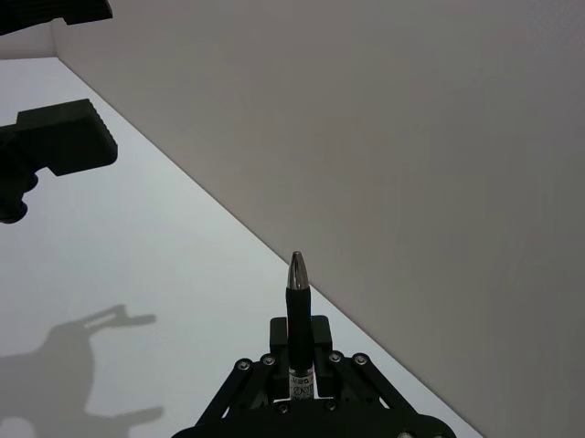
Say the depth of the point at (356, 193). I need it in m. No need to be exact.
0.38 meters.
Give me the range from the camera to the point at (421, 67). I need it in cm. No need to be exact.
29 centimeters.
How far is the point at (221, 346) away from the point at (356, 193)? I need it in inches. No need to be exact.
9 inches.
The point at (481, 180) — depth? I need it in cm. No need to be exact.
30 centimeters.
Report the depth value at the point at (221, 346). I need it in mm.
396 millimeters.
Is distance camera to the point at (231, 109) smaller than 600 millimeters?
Yep.
